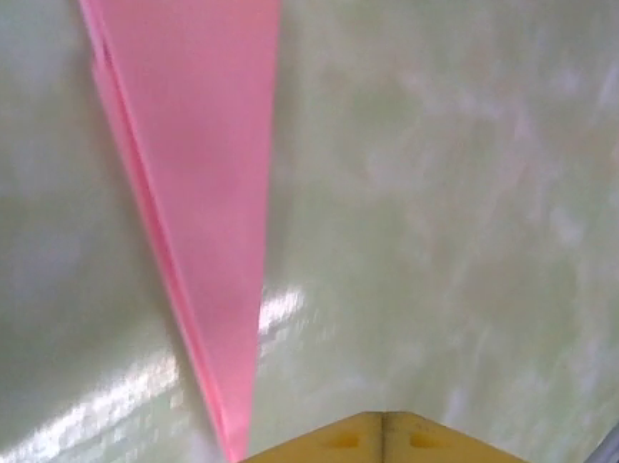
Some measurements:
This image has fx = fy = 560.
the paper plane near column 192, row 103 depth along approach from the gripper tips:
50 millimeters.
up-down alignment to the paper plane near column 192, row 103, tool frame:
37 millimeters up.
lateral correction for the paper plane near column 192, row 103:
Left.
